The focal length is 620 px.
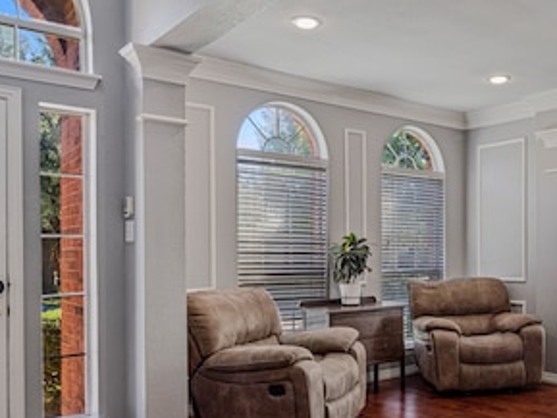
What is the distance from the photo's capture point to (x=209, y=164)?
4915 mm

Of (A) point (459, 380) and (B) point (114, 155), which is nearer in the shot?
(B) point (114, 155)

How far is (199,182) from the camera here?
486 cm

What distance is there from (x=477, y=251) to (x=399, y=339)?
1.62m

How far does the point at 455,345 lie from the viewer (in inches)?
198

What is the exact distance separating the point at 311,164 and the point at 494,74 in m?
1.72

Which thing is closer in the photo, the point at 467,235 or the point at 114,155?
the point at 114,155

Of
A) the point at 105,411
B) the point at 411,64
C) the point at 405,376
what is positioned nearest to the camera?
the point at 105,411

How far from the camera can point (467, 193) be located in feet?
21.2

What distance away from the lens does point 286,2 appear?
3.81 metres

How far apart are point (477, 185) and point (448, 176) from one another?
0.33 m

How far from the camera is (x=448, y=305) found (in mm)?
5643

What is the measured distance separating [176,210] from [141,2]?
1131mm

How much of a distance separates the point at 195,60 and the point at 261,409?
6.83 feet

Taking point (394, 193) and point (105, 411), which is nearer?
point (105, 411)

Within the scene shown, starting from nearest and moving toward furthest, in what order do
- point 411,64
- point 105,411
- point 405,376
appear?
point 105,411
point 411,64
point 405,376

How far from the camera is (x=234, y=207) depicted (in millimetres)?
5021

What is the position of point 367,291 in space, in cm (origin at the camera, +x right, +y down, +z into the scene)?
(85, 78, 575)

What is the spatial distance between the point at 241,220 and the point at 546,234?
2815mm

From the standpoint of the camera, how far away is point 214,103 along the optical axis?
16.4 feet

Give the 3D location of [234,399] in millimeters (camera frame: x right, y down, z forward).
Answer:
(-260, 1187, 3872)

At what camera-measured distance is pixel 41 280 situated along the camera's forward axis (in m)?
3.54

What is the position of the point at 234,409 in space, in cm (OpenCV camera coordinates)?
(-26, 125, 387)
